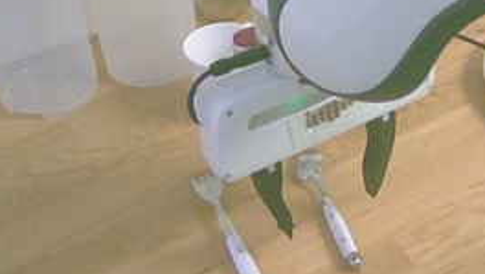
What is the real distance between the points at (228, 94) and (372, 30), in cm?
18.7
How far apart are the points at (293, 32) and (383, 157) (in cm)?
28.4
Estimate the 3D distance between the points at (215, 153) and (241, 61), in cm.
7.1
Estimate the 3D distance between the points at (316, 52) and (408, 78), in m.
0.049
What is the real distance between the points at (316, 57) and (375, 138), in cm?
25.7
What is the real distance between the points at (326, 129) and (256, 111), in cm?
6.8
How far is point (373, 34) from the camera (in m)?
0.353
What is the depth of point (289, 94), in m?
0.536
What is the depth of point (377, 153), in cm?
63.0
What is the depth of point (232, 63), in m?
0.514
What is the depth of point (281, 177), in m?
0.584
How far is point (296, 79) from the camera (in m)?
0.532
